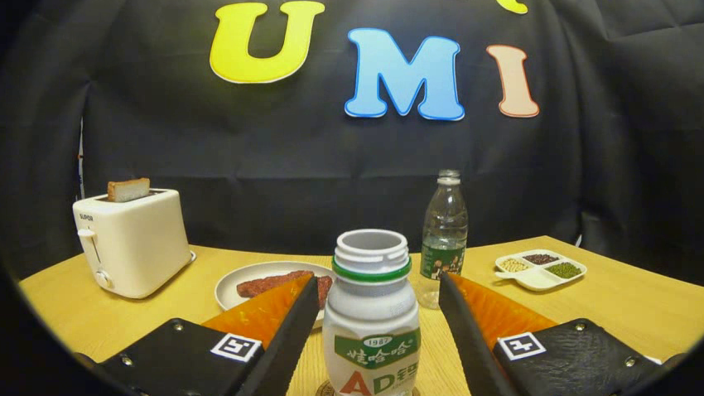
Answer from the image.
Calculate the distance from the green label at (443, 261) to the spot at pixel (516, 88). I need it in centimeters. Approx. 70.9 cm.
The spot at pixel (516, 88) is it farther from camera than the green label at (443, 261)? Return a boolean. True
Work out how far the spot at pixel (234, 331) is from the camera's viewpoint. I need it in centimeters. Approx. 8.8 cm.
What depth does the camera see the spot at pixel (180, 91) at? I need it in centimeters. Approx. 57.5 cm.
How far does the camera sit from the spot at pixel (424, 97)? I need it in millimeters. Approx. 669 mm.
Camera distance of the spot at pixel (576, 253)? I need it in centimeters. Approx. 44.7 cm.
